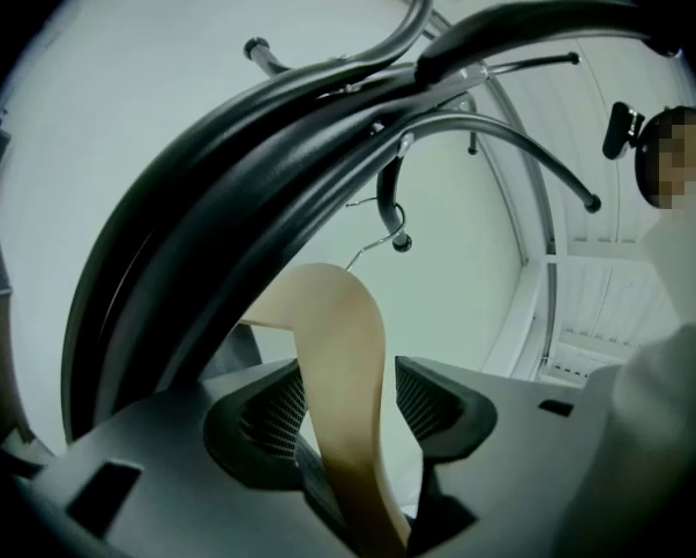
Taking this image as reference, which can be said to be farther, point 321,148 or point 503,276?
point 503,276

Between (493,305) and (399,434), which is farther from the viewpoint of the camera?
(493,305)

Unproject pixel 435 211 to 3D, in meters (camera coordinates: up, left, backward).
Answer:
(0.262, -0.340, -0.607)

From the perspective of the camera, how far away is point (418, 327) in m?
0.625

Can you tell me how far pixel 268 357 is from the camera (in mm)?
396

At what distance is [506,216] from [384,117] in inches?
56.24

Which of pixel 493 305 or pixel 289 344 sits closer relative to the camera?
pixel 289 344

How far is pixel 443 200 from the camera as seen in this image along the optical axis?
0.622 meters

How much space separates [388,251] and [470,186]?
2.085 feet

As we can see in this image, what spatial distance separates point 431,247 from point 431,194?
0.208 m

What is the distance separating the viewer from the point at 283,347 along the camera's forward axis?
40.5 centimetres

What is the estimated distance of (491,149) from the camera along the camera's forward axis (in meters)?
0.744

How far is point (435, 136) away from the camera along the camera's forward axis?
1.921ft

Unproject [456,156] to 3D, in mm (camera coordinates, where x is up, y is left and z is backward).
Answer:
(588, -514, -645)

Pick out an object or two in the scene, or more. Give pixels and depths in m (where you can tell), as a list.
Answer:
- wooden hanger (330, 314)
- short rack peg (398, 244): 0.174 m

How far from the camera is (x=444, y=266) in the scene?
65.4cm

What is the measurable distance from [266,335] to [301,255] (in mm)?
216

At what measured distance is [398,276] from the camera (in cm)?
56.1
